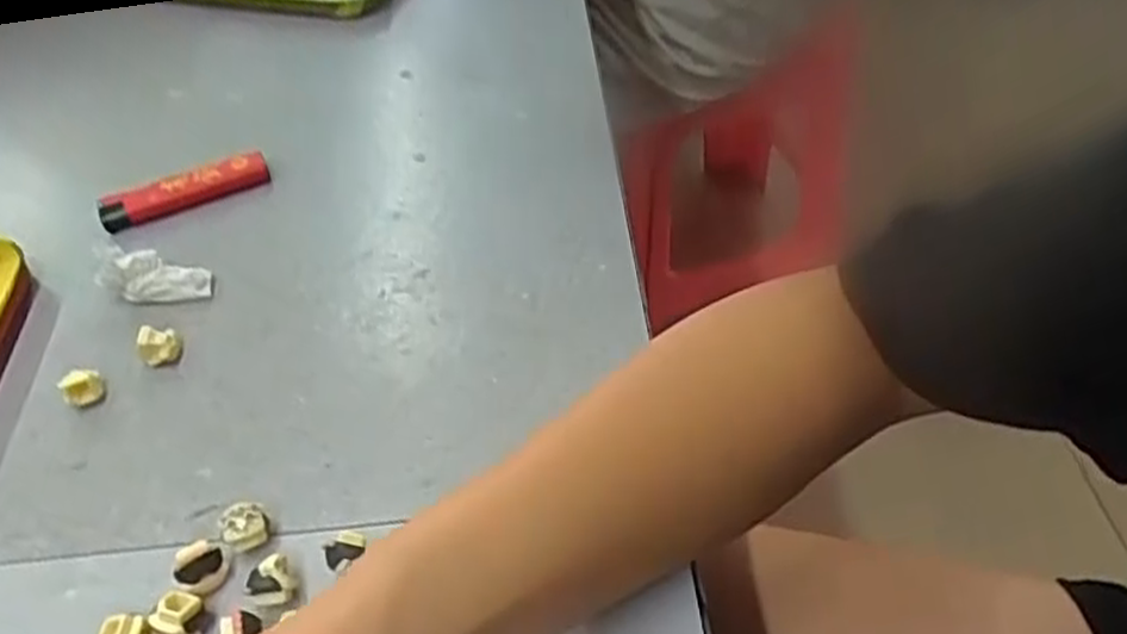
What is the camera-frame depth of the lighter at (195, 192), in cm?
43.5
